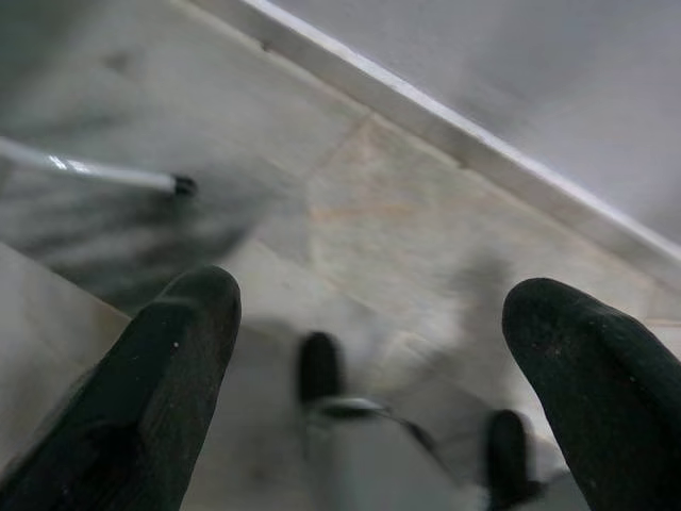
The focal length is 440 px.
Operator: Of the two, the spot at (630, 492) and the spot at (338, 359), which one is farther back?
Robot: The spot at (338, 359)
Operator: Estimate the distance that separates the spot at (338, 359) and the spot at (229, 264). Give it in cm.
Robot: About 21.2 centimetres
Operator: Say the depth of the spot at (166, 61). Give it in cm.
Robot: About 78.1 centimetres
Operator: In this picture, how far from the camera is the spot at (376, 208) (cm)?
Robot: About 67.3 centimetres
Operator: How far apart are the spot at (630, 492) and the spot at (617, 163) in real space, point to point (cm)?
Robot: About 59.6 centimetres
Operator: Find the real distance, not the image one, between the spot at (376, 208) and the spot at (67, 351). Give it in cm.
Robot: About 48.4 centimetres
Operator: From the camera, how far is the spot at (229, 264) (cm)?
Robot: About 63.9 centimetres
